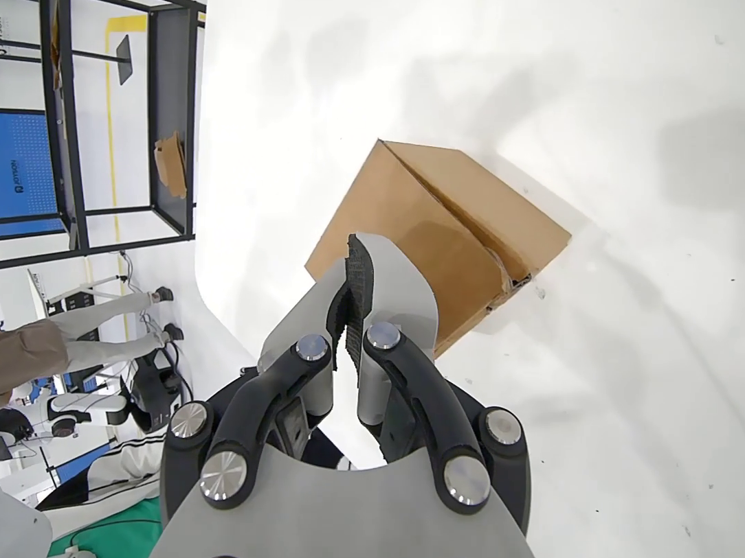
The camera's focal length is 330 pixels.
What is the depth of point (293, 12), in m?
0.261
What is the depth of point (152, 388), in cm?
205.5
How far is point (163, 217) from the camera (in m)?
1.268
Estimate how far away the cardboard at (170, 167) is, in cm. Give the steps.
Real size ≈ 19.0 cm
Endpoints: (165, 139), (177, 197)
Size in the image = √((177 − 165)² + (197 − 139)²) = 59 px
Distance from the camera = focal length × real size ÷ size in the image = 330 × 19.0 ÷ 59 = 106.3 cm
